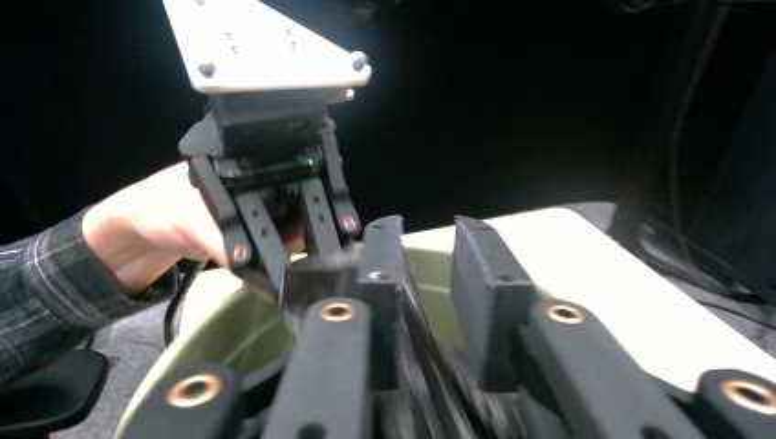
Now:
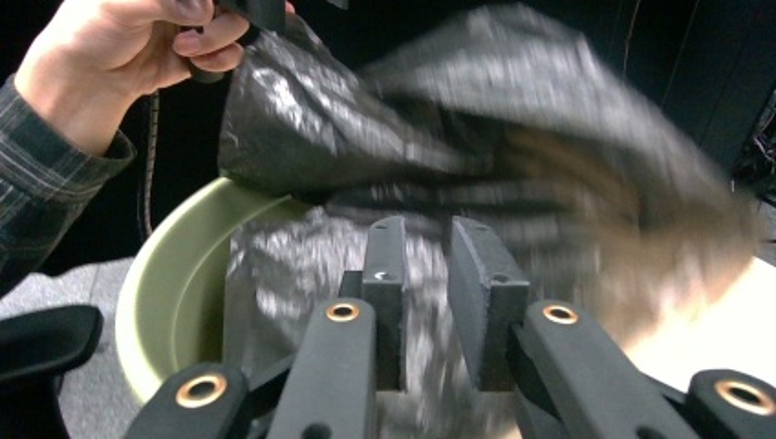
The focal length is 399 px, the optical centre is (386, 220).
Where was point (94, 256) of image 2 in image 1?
hidden
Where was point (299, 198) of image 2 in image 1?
hidden
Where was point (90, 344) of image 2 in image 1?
[89, 403]
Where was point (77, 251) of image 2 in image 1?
hidden
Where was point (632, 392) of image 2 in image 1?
on the gripper
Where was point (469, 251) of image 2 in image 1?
on the gripper
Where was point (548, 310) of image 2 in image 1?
on the gripper
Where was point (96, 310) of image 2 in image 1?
[104, 365]
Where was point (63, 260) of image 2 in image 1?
hidden
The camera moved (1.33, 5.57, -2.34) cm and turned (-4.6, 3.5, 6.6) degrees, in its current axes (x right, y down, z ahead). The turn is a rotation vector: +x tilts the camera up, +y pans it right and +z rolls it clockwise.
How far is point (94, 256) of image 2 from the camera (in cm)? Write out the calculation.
In image 1: hidden, so can't triangulate
Depth by eye ≈ 122.7 cm
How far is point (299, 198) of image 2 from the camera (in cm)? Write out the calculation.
In image 1: hidden, so can't triangulate
Depth by eye ≈ 25.2 cm
